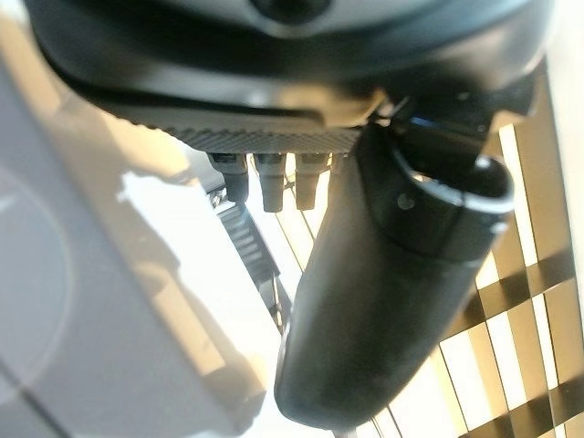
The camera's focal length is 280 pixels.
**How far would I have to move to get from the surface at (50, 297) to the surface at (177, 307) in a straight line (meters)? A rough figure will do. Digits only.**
0.03

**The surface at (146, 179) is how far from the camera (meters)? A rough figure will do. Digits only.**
0.09

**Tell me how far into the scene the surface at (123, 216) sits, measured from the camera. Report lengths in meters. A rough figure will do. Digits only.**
0.08

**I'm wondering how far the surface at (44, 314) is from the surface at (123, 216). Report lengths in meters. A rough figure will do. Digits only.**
0.03

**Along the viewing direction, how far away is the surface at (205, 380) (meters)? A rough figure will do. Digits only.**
0.08

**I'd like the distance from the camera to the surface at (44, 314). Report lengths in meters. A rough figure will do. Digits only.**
0.07

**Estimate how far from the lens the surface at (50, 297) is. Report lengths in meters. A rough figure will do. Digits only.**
0.07

